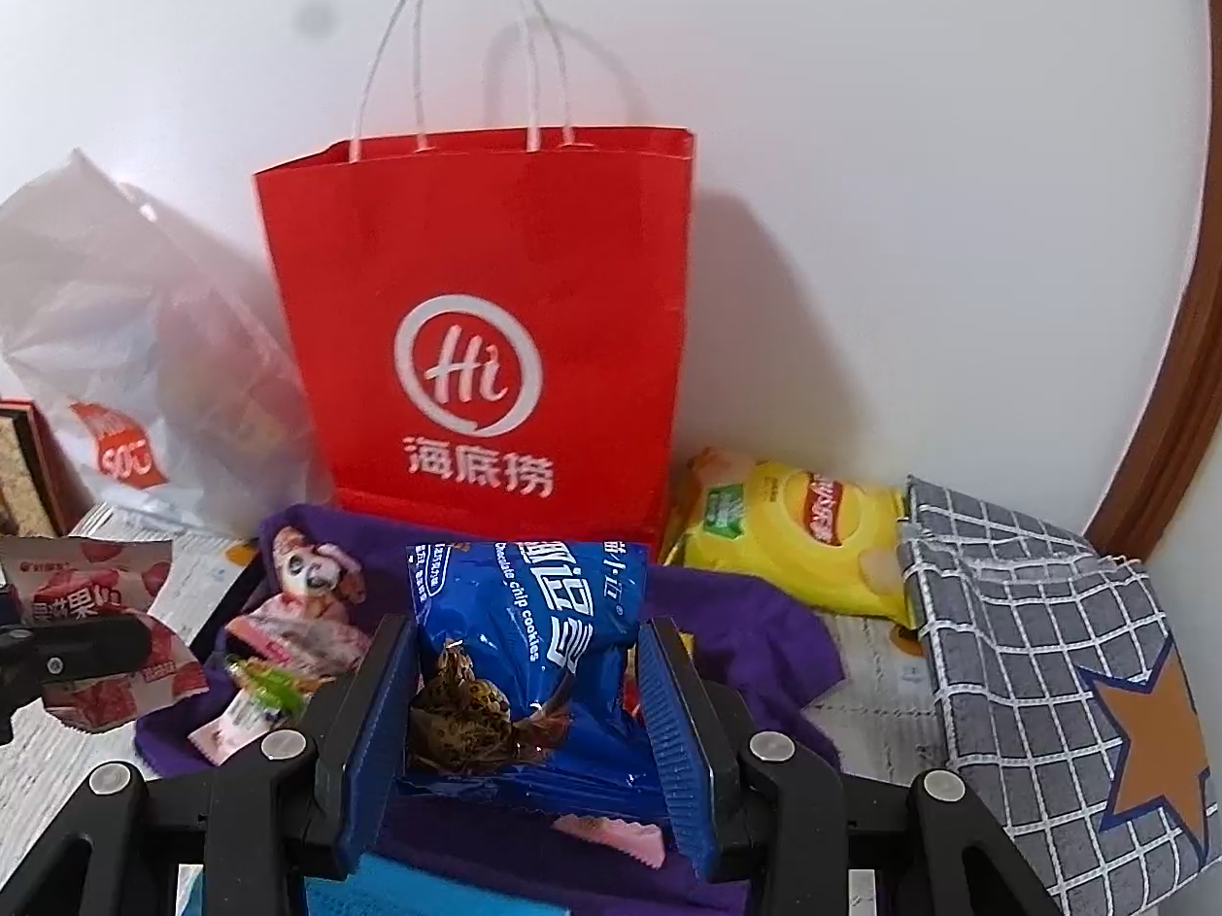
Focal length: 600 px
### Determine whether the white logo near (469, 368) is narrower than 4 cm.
No

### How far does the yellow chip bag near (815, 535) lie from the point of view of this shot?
Approximately 36.1 cm.

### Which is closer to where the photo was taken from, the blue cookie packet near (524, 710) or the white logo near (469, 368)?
The blue cookie packet, by the look of it.

